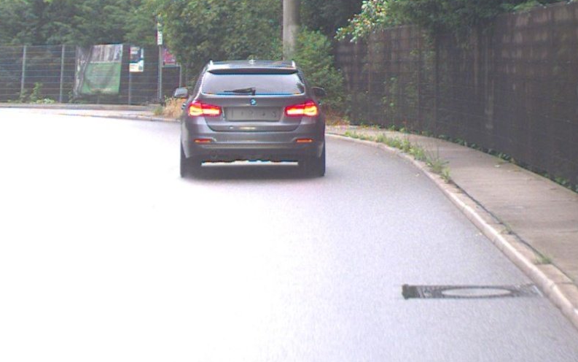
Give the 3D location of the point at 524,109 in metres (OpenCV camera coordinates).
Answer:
(3.13, -0.94, 33.13)

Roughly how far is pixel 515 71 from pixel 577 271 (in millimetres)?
17907

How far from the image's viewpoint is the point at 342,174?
98.8ft

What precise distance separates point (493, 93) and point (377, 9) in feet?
54.3

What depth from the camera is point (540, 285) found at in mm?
16374

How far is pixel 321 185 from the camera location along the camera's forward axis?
28.3 m

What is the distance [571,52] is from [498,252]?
8325mm

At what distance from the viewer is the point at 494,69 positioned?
36.7 meters

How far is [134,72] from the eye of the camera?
3108 inches

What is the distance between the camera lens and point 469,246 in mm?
19650

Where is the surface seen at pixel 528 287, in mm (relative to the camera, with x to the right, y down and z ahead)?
(1561, 689, 16325)

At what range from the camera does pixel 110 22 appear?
79940 millimetres

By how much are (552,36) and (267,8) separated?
81.2 feet

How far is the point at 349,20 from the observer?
184 feet

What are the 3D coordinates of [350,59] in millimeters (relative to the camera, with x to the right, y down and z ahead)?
(1283, -2534, 52541)

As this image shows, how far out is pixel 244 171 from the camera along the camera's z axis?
29.7 meters
